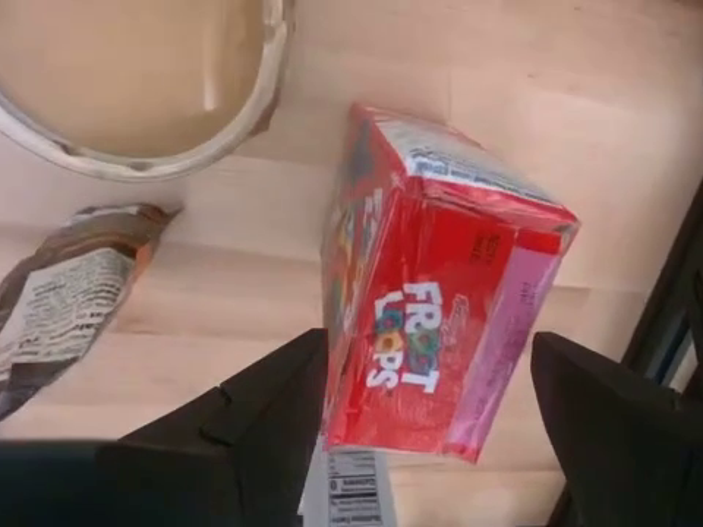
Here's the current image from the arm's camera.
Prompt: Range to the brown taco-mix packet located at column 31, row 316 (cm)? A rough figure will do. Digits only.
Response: 15

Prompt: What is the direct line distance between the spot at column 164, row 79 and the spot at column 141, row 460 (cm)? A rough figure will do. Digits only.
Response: 18

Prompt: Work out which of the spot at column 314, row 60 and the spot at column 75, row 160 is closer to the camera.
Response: spot at column 75, row 160

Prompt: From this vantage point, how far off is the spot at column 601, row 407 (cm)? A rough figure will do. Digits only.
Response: 7

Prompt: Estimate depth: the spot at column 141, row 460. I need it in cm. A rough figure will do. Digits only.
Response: 4

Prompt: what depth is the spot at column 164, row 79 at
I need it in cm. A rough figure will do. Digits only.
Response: 19

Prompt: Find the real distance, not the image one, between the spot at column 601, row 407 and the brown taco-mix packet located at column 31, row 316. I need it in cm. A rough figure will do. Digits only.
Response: 16

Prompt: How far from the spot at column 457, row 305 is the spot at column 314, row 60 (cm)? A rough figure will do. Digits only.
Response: 13

